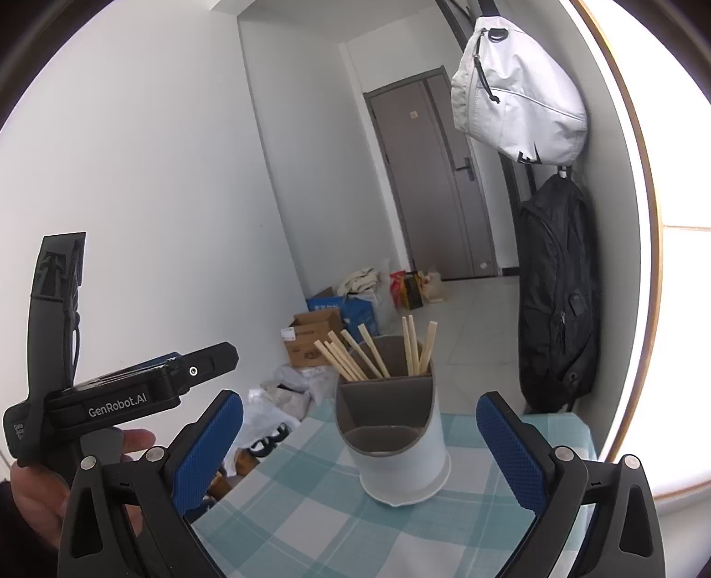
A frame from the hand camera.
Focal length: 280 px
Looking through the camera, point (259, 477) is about 33.9 cm away.
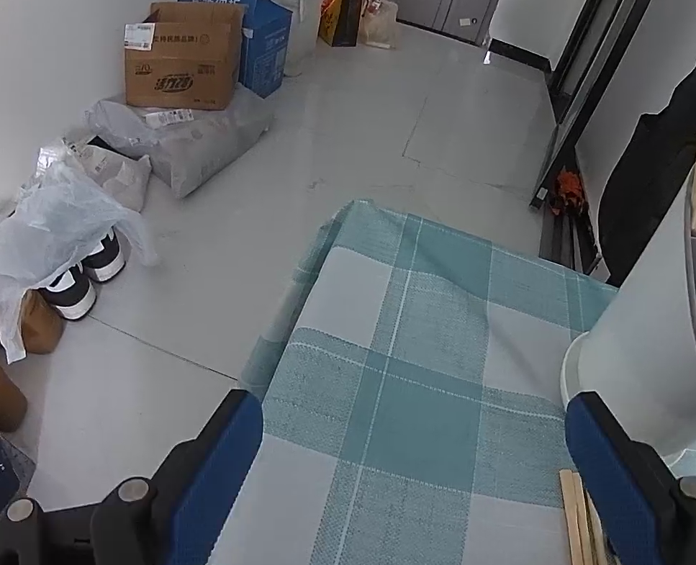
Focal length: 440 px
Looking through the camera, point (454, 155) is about 125.7 cm away.
